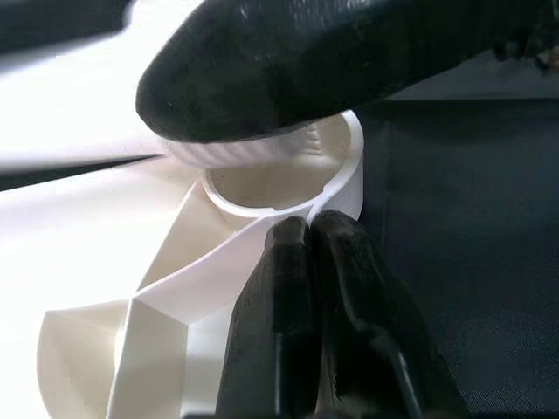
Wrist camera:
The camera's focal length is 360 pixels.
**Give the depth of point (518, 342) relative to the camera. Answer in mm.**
Around 122mm.

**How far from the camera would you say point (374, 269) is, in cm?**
6.6cm or so.

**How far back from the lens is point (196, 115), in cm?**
7.8cm or so.

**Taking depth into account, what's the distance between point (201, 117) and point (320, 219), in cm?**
I'd say 3.8cm.

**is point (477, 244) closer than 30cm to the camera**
yes

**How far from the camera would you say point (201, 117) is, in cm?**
The depth is 7.8cm.

